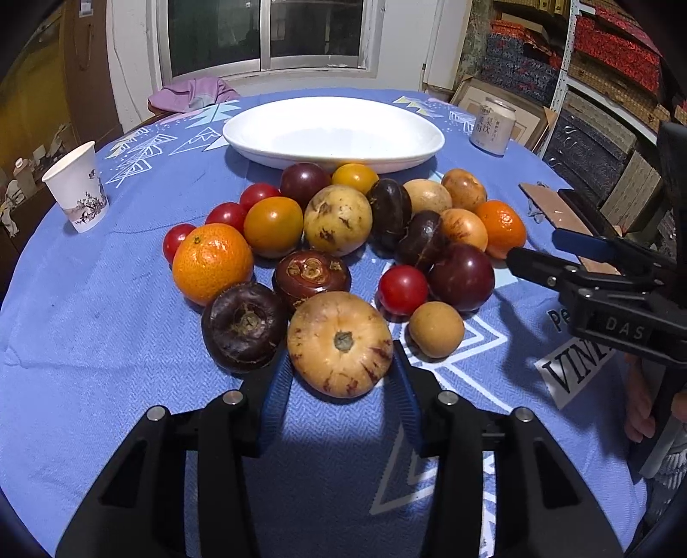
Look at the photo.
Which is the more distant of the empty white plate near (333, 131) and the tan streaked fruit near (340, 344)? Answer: It would be the empty white plate.
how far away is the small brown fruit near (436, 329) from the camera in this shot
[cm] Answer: Maybe 11.8 cm.
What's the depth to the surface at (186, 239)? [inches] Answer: Approximately 4.9 in.
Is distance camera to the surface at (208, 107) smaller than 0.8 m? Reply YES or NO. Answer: YES
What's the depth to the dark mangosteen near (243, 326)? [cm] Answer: It's roughly 11.0 cm from the lens.
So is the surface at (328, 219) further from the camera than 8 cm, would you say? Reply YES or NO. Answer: YES
